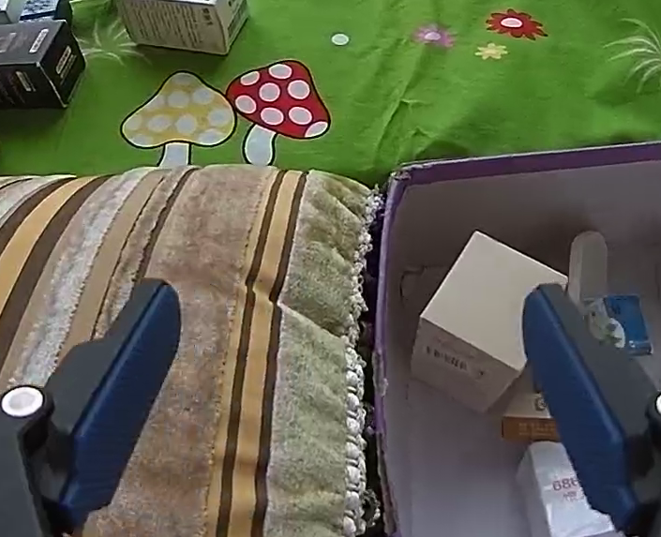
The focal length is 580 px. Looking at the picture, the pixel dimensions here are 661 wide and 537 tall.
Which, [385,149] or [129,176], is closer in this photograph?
[129,176]

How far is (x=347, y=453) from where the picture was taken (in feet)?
0.593

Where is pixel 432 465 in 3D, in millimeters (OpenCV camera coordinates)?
(53, 109, 299)

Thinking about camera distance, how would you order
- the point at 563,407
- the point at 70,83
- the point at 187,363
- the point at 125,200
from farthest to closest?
the point at 70,83
the point at 125,200
the point at 187,363
the point at 563,407

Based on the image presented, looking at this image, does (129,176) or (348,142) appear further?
(348,142)

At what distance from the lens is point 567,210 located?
11.52 inches

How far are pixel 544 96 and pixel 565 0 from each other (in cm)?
9.5

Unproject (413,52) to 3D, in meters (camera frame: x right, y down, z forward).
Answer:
(0.047, -0.119, 0.303)

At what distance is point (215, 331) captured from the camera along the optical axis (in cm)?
17.5

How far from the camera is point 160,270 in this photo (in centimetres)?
18.3

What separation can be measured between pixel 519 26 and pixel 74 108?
270 mm

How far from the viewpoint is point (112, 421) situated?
85mm

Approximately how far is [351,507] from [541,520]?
13.4 cm

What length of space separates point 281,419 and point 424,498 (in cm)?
16.4

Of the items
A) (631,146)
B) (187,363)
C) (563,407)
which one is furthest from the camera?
(631,146)

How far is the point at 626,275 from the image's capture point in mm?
338

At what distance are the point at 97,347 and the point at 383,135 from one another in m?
0.213

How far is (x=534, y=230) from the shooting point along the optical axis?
304mm

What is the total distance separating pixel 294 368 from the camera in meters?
0.180

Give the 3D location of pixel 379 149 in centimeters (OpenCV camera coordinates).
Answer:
(2.4, -5.8, 27.8)

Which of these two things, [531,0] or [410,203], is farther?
[531,0]

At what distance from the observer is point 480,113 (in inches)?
10.83
